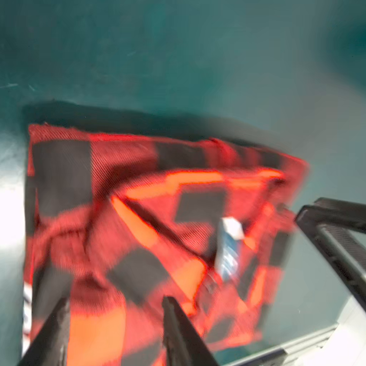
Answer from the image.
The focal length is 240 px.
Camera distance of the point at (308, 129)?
25.8 cm
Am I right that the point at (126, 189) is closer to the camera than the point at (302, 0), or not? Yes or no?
Yes
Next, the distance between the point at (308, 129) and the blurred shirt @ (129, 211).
19.4 cm
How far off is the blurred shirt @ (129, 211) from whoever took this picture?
14.0 cm
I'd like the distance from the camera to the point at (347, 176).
34.7 cm
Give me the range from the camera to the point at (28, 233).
13.1 cm
